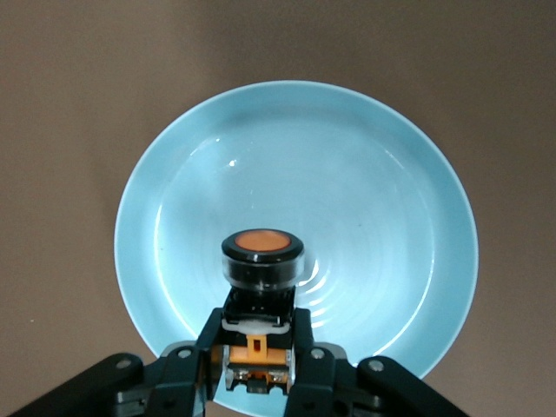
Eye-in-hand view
Ranking the orange switch at (x=261, y=261) and the blue plate at (x=391, y=218) by distance from the camera, which comes out farther? Reply in plain English. The more distant is the blue plate.
Ranking the spot at pixel (x=261, y=115) and the spot at pixel (x=49, y=188) by distance from the camera, which comes out farther? Reply in plain English. The more distant is the spot at pixel (x=49, y=188).
Ranking the spot at pixel (x=15, y=208) and the spot at pixel (x=227, y=93) by distance from the camera, which comes out farther? Reply in plain English. The more distant is the spot at pixel (x=15, y=208).
Ranking the spot at pixel (x=34, y=339) and the spot at pixel (x=308, y=372) by distance from the camera, which comes out farther? Reply in plain English. The more distant is the spot at pixel (x=34, y=339).
I want to know how far the spot at pixel (x=86, y=77) is from the camera. Give it in centimeters. Reply in plain English. Approximately 17.9 cm.
How far does the orange switch at (x=261, y=261) sit from the blue plate at (x=391, y=218) in centimeters? Reply in plain English. ~8.4 cm
